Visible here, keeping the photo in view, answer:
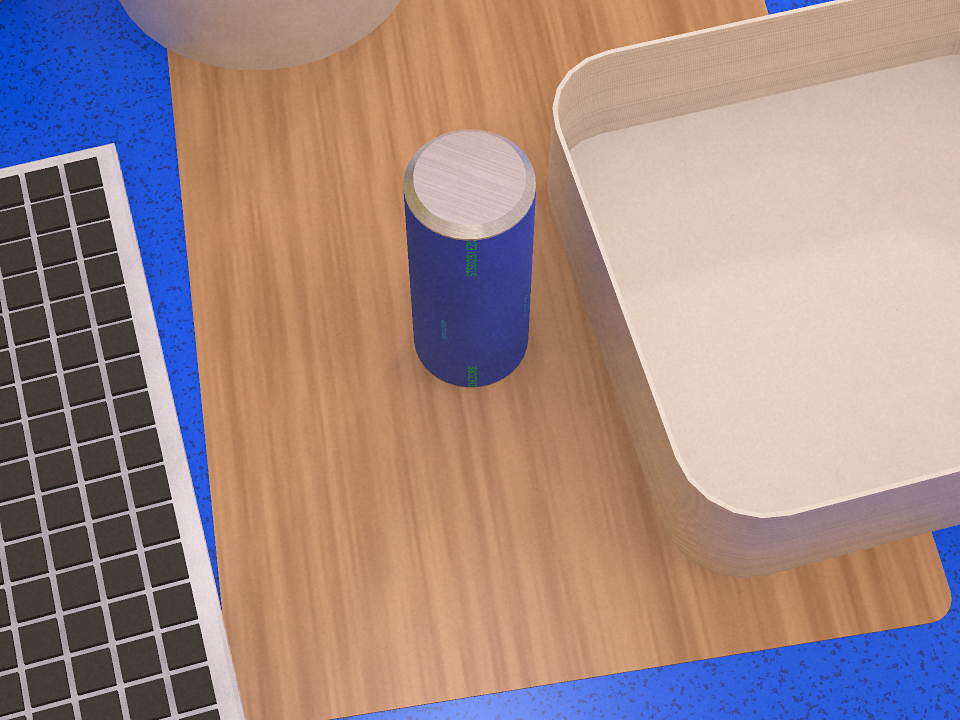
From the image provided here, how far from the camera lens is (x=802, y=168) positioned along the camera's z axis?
838mm

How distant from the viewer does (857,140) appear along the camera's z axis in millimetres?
846

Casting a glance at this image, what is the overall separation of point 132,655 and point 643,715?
21.4 centimetres

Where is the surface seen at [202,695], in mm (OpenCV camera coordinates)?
(-114, 137, 698)

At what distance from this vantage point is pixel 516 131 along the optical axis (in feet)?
2.798

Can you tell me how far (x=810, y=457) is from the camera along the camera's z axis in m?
0.763

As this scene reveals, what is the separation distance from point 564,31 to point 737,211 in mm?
139

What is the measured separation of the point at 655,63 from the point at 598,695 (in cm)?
29.9

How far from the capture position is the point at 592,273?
769mm

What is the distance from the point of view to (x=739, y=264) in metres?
0.812

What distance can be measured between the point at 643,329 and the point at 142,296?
23.3 centimetres

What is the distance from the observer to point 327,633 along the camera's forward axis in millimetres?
727

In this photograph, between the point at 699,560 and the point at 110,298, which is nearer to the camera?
the point at 699,560

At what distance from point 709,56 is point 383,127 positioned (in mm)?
165

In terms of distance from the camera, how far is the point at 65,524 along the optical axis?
734 mm

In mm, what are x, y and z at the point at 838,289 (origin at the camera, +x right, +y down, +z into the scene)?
(169, -33, 805)

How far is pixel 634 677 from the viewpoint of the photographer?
2.358 feet

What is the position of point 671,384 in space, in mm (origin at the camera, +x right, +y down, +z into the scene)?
(88, 11, 781)

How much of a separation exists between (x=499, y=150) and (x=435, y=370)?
131 mm

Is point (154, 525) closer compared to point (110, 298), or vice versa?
point (154, 525)
